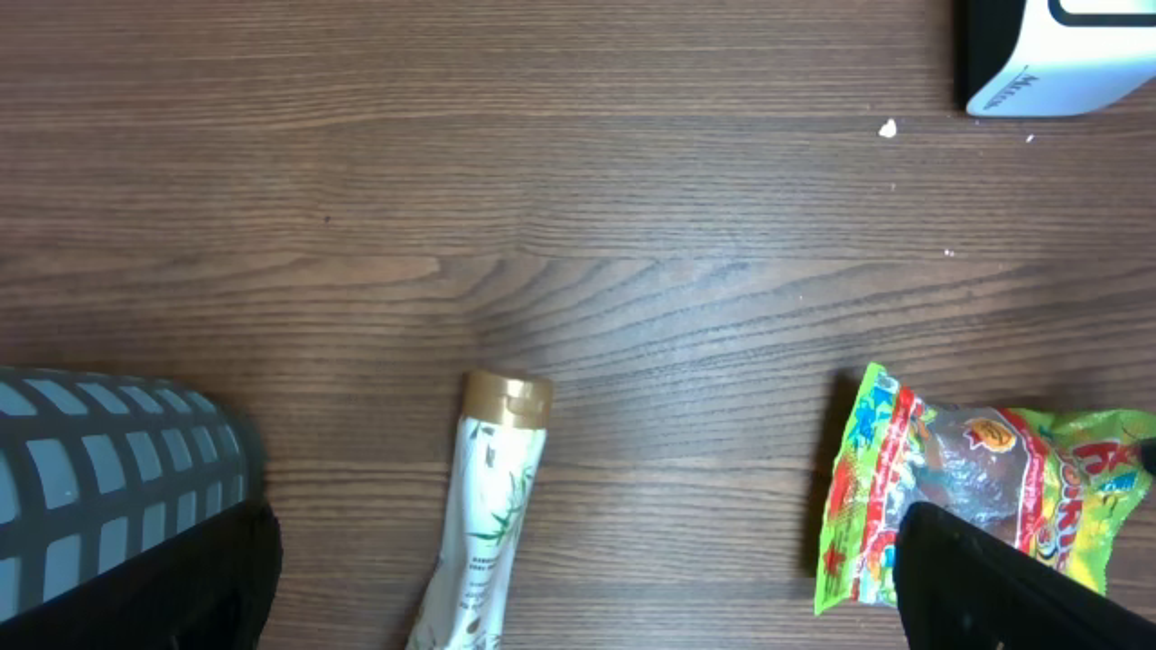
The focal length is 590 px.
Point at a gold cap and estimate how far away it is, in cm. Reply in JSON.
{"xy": [508, 399], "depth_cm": 30.3}
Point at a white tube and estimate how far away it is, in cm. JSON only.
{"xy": [499, 445], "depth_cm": 29.9}
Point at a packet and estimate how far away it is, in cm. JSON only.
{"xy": [1034, 472], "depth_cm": 31.0}
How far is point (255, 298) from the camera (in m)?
0.35
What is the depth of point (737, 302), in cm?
35.6
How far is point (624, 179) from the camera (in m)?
0.36
